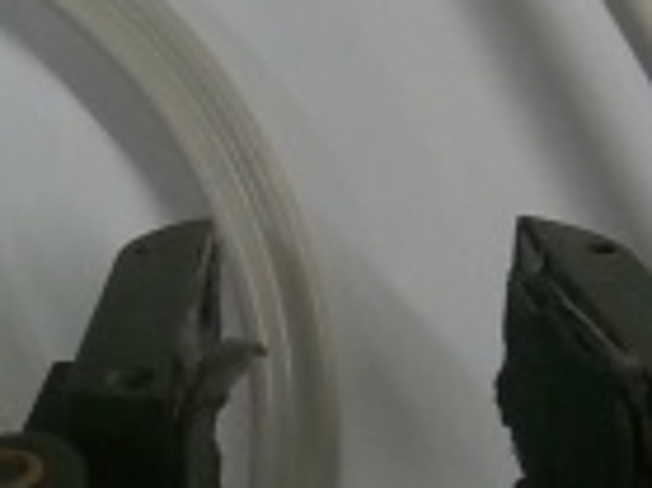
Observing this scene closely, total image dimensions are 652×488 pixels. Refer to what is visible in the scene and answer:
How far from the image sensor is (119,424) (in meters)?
0.070

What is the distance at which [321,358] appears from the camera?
0.124 m

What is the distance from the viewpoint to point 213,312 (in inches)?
3.70

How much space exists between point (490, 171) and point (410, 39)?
0.069 ft

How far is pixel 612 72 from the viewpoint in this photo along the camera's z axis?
145 mm

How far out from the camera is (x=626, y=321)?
0.267 feet

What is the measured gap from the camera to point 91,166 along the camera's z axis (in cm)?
12.7

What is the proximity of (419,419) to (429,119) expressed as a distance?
4.0 centimetres

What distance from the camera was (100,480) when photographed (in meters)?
0.071

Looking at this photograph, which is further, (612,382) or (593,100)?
(593,100)

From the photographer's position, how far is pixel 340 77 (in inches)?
5.38

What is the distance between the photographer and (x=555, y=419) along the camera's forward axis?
87 mm

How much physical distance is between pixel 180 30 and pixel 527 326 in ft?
0.198

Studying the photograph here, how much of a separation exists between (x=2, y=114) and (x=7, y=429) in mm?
39

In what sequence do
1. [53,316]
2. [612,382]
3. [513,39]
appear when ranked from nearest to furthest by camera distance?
[612,382]
[53,316]
[513,39]

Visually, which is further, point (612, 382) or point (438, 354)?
point (438, 354)

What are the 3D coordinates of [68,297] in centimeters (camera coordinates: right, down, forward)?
(-3.2, 0.7, 12.4)

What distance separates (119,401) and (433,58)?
8.4cm

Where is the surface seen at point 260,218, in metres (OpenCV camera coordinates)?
(-0.008, -0.003, 0.126)

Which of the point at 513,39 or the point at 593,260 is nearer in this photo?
the point at 593,260

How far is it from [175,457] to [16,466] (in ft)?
0.036

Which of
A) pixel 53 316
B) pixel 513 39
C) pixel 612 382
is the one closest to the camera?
pixel 612 382

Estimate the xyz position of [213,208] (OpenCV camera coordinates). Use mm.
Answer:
(-14, -4, 126)
